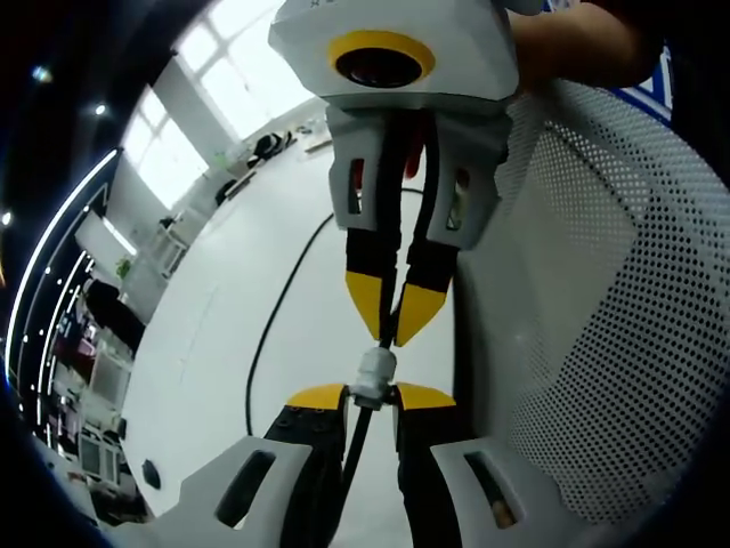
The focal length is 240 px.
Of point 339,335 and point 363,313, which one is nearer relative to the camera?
point 363,313

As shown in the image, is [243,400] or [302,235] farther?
[302,235]

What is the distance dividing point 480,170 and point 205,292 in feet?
2.290

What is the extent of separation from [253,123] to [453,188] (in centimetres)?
289.3

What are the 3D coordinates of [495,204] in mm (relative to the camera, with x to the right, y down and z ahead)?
(52, -29, 86)

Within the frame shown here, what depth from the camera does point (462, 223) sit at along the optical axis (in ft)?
0.305

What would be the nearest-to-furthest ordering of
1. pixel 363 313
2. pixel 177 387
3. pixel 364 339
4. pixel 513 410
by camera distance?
1. pixel 363 313
2. pixel 513 410
3. pixel 364 339
4. pixel 177 387

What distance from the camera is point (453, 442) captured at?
6.0cm

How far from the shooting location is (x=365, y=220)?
11.1cm

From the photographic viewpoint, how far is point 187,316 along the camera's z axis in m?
0.541

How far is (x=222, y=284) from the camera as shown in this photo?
1.746 ft

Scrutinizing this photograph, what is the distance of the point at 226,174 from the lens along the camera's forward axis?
135.0 cm

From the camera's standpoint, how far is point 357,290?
0.412ft

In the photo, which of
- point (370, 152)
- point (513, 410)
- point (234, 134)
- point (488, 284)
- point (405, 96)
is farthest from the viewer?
point (234, 134)

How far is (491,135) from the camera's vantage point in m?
0.075

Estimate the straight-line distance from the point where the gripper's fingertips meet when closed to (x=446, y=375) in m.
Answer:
0.131

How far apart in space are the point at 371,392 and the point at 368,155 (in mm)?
108

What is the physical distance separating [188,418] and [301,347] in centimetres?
32.0

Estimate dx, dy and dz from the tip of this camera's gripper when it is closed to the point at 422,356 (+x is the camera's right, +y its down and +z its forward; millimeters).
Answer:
(53, 26, 123)

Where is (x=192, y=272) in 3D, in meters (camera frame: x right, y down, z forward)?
(-0.663, -0.013, 0.729)

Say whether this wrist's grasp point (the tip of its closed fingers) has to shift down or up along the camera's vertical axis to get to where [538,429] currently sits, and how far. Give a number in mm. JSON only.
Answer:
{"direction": "down", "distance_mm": 77}

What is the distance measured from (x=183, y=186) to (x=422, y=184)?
12.085 ft

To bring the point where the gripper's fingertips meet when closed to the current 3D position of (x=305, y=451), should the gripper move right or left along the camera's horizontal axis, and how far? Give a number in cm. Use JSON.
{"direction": "left", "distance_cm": 2.3}

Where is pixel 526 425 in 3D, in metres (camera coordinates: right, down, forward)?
(0.141, 0.134, 0.151)

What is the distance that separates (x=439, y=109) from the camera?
0.077 meters

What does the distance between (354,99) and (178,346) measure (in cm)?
68.9

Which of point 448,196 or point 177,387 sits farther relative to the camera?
point 177,387
